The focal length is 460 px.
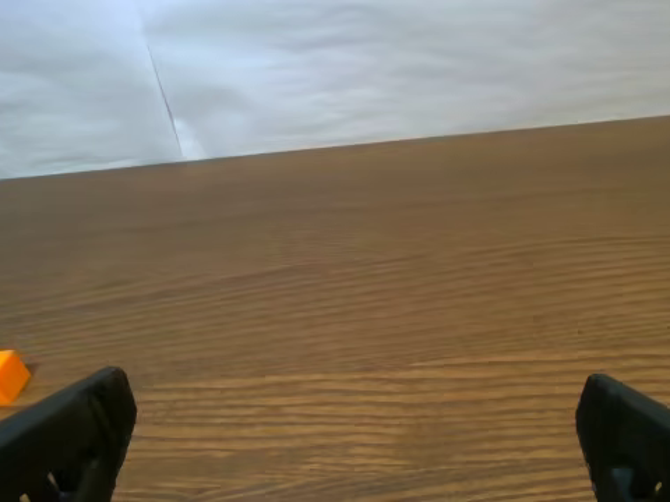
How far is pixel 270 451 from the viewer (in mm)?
267

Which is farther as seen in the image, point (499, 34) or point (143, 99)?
point (143, 99)

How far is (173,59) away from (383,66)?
25.5 centimetres

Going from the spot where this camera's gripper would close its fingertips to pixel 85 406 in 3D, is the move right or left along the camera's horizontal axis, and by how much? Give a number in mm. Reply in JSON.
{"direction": "left", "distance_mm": 49}

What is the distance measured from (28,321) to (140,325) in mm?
103

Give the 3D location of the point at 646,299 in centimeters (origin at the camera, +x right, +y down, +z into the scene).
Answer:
(23.4, 3.6, 33.1)

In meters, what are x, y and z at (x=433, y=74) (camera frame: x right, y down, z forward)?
(0.124, -0.222, 0.571)

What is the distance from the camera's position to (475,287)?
1.191ft

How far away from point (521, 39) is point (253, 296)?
17.51 inches

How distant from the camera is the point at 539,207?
1.484 feet

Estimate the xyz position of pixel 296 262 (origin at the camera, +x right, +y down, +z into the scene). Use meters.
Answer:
(-0.034, 0.011, 0.419)

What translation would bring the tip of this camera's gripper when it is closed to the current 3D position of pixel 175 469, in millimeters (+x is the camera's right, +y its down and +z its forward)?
(-95, 93, 163)

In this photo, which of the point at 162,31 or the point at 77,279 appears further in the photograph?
the point at 162,31

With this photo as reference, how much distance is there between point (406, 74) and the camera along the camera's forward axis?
571 millimetres

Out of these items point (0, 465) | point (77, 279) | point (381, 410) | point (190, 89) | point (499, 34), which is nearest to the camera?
point (0, 465)

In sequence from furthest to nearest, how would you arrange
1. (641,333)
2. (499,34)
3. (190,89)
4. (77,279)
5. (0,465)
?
(190,89)
(499,34)
(77,279)
(641,333)
(0,465)

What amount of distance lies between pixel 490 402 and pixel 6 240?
0.525 meters

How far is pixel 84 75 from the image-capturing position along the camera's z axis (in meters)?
0.577

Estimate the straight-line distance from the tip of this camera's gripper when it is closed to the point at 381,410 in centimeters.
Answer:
19.5

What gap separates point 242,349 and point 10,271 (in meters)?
0.286

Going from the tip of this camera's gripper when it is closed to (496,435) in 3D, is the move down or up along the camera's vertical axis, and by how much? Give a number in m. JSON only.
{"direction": "down", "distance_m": 0.075}

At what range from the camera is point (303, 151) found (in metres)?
0.630

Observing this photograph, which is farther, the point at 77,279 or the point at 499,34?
the point at 499,34

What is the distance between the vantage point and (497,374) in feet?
0.956

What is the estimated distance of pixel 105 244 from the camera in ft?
1.580

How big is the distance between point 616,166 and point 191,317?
1.565 feet

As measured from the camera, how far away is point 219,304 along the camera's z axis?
383 mm
